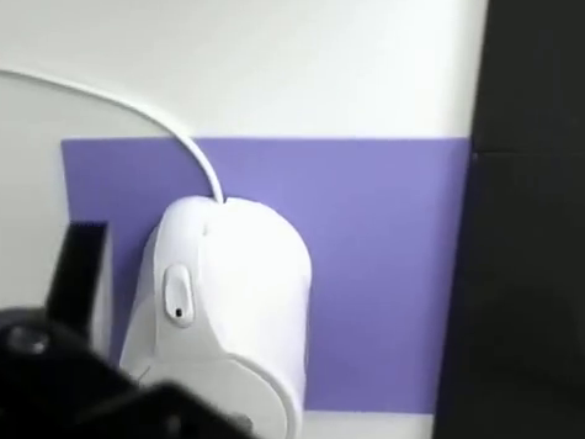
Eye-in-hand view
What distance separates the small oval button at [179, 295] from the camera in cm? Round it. 54 cm
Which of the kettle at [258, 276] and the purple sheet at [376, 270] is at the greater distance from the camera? The purple sheet
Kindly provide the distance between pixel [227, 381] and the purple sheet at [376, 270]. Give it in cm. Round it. 21 cm
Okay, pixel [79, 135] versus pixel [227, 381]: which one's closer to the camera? Pixel [227, 381]
